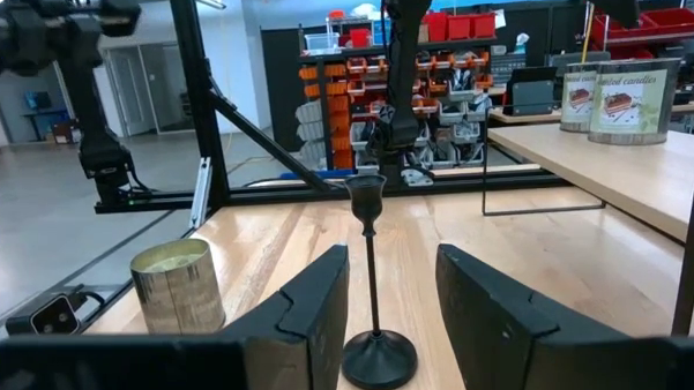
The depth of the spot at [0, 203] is 391 cm.
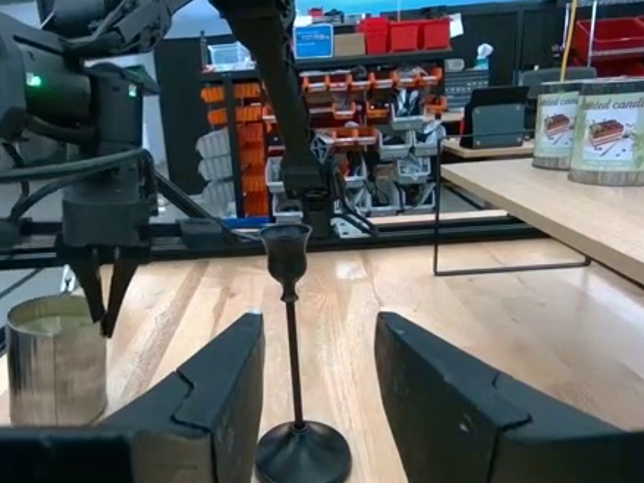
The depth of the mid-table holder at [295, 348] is 30 cm.
